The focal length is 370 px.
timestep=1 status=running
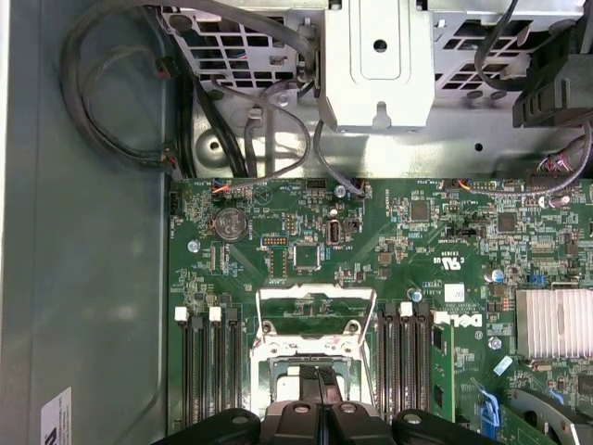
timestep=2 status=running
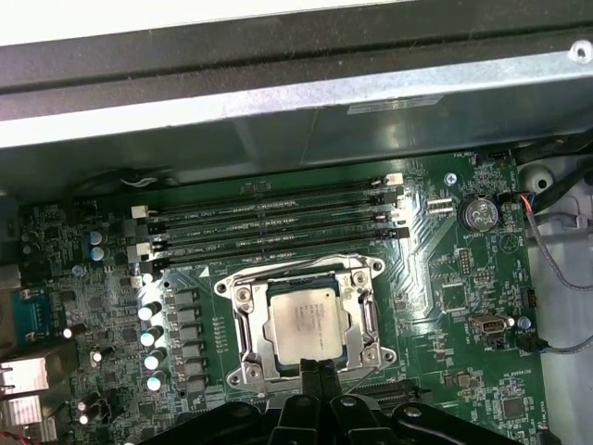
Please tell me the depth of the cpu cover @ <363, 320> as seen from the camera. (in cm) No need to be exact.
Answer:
22 cm
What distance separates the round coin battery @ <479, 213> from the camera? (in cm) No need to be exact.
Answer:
22 cm
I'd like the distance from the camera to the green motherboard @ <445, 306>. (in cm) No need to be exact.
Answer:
22 cm
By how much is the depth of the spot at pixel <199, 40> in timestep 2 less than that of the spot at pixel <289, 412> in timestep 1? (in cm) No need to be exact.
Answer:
4 cm
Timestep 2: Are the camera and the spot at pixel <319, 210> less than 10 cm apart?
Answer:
no
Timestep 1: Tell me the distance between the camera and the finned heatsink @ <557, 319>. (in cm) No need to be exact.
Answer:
23 cm
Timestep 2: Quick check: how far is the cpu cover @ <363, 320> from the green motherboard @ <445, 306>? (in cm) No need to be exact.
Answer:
5 cm
